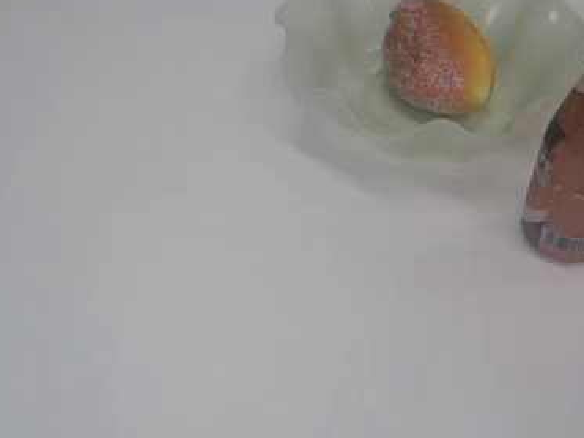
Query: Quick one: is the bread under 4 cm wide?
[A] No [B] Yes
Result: [A]
